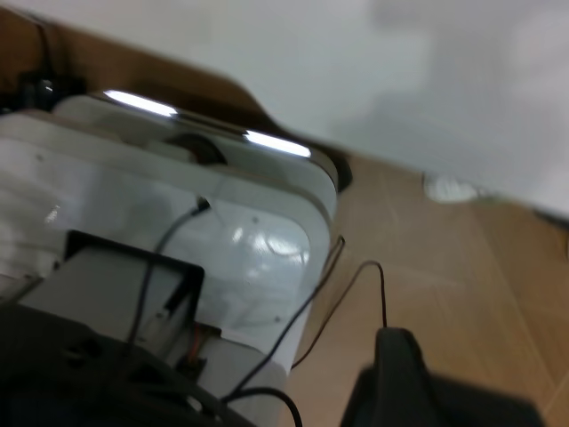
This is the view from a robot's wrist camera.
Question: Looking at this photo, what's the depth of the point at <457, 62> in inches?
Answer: 15.2 inches.

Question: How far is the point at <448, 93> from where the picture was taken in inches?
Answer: 15.5 inches.

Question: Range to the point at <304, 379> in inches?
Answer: 48.9 inches.

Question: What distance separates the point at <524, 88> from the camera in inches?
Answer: 15.2 inches.

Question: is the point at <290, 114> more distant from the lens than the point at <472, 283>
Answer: No.

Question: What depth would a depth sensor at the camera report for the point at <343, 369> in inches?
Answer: 48.1 inches.

